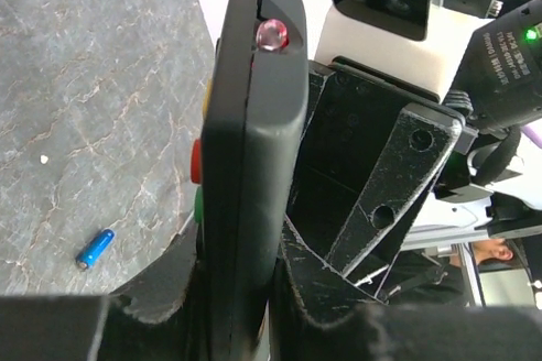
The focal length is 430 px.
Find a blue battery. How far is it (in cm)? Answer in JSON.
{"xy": [89, 256], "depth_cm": 33.4}
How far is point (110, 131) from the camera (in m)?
0.404
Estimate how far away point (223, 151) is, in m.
0.070
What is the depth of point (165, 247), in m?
0.451
